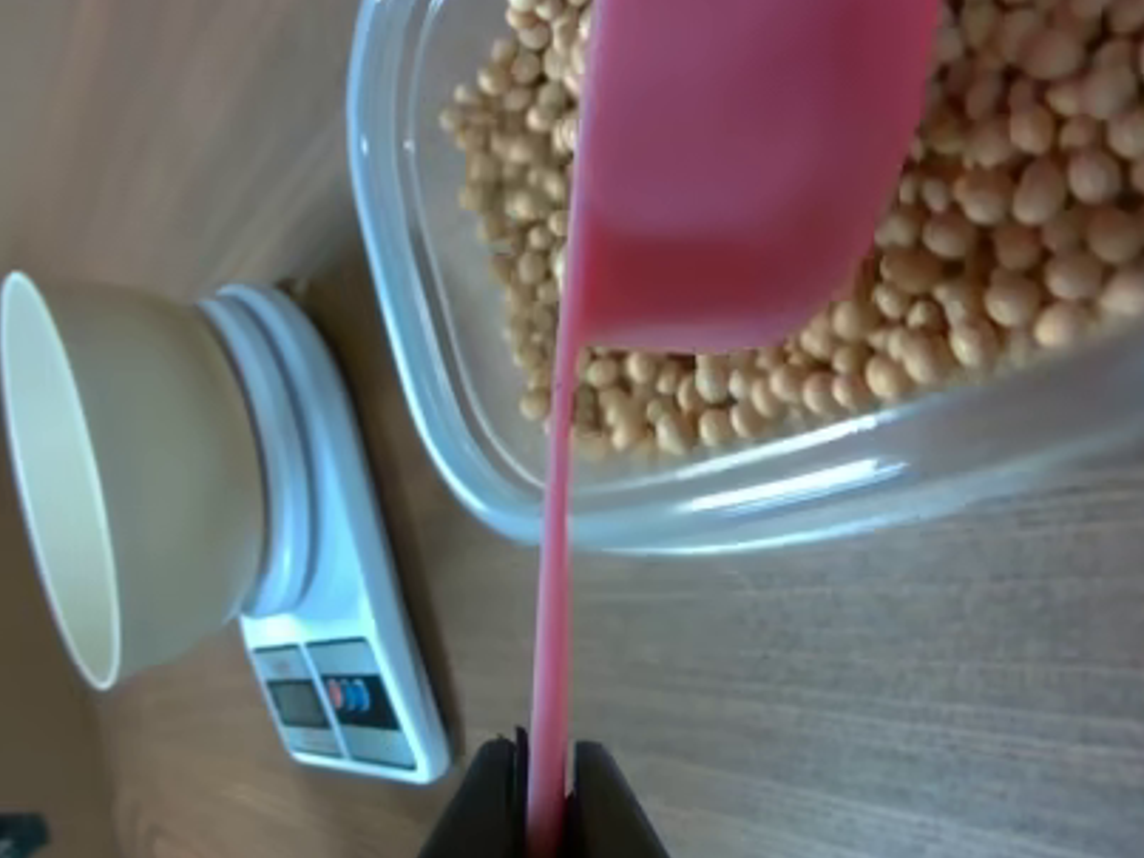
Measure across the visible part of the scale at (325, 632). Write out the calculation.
Real span ≈ 21.1 cm
Edge pixels: (230, 287), (369, 774)
Span in the image = √((369 - 230)² + (774 - 287)²) = 506 px
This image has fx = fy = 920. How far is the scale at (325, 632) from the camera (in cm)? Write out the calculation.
Depth = focal length · real span / span in the image = 920 · 21.1 / 506 = 38.4 cm
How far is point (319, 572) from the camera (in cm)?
36.6
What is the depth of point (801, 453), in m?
0.129
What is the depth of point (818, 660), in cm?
21.1
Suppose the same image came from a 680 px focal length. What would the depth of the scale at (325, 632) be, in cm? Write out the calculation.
Depth = focal length · real span / span in the image = 680 · 21.1 / 506 = 28.4 cm
